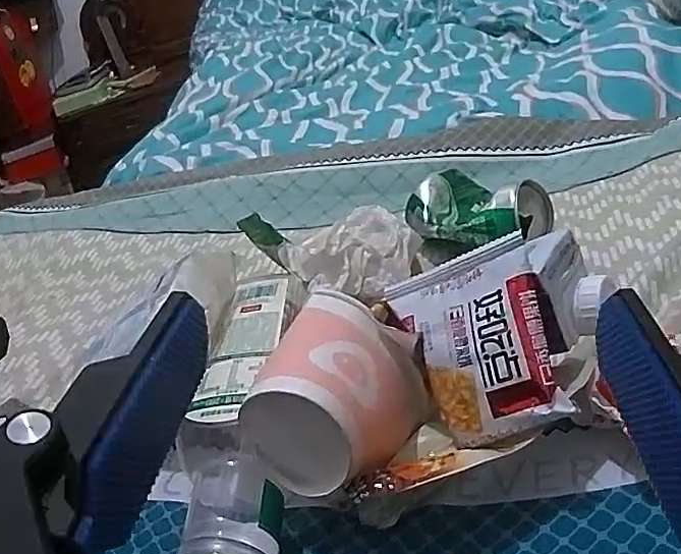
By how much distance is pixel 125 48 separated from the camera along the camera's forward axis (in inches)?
84.87

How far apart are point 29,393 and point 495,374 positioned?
0.340 meters

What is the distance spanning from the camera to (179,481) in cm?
33.5

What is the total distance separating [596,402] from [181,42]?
2.171 m

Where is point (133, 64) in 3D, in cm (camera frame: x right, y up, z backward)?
(-77.9, 75.1, -214.4)

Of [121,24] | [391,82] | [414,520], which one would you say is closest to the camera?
[414,520]

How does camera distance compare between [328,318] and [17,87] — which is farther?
[17,87]

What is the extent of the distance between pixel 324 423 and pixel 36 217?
0.625m

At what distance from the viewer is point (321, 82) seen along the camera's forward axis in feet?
3.657

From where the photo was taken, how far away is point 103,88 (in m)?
1.971

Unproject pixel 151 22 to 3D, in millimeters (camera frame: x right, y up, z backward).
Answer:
(-721, 907, -2121)

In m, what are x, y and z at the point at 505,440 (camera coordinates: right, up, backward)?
(0.069, -0.072, -0.260)

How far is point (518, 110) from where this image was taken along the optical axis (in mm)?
688

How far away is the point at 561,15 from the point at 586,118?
53.7 centimetres

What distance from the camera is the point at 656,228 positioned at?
0.428 m

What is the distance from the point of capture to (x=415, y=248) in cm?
35.5

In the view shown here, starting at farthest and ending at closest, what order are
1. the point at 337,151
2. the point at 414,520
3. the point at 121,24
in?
1. the point at 121,24
2. the point at 337,151
3. the point at 414,520

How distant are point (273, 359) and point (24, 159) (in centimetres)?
199.1

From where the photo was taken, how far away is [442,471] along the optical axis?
0.802 feet

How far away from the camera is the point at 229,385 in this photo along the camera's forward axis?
29.5cm

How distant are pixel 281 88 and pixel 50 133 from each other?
47.16 inches

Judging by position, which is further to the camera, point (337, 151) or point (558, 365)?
point (337, 151)

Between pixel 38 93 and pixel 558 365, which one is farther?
pixel 38 93
